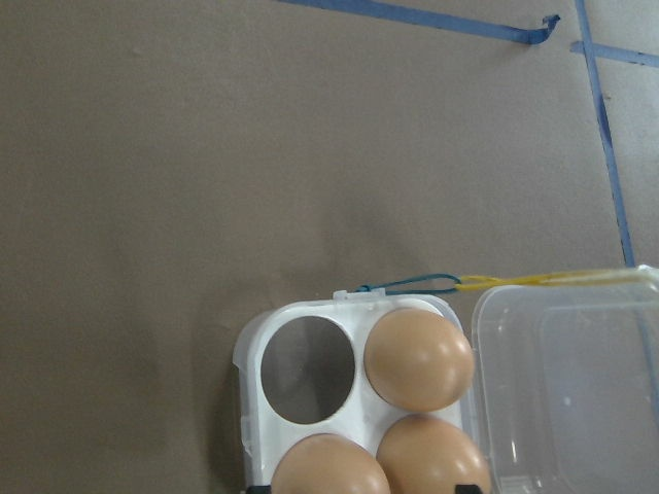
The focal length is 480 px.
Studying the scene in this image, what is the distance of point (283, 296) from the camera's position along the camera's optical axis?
227 mm

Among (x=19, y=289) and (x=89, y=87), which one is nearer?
(x=19, y=289)

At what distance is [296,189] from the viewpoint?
0.780ft

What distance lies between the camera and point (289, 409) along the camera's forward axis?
215mm

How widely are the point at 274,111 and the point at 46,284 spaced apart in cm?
12.8

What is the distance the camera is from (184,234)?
0.212m

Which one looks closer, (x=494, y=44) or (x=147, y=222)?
(x=147, y=222)

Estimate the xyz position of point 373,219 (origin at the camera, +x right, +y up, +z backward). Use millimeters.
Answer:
(23, 16, -254)

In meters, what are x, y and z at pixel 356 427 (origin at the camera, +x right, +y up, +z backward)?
(0.011, -0.075, -0.202)

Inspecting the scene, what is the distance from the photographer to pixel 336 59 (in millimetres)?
258

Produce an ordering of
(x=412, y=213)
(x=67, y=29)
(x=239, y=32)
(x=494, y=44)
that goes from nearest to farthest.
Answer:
(x=67, y=29)
(x=239, y=32)
(x=412, y=213)
(x=494, y=44)

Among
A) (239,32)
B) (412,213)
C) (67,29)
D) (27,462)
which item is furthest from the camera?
(412,213)

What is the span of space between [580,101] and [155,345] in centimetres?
32.2

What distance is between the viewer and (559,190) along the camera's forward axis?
1.042ft

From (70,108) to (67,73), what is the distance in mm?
15

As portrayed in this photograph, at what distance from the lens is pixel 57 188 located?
0.193 metres

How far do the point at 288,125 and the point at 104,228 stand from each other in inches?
3.94

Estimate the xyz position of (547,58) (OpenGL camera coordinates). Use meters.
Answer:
(0.151, 0.133, -0.332)

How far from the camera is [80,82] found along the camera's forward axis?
20.2 cm

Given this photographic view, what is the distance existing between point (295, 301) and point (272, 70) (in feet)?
0.381

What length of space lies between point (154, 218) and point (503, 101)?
0.227m

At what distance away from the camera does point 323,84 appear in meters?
0.253

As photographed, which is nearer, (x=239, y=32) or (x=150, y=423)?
(x=150, y=423)
